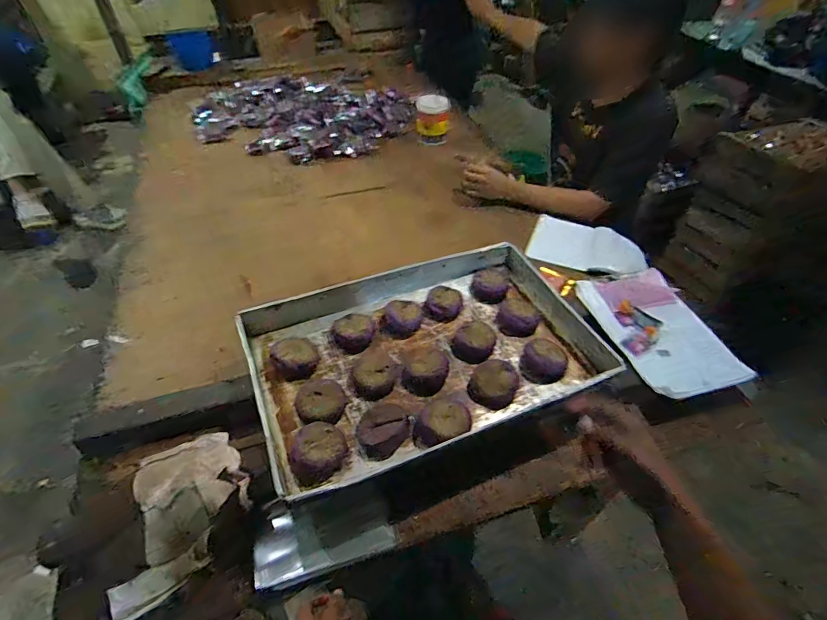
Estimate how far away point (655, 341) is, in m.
0.913
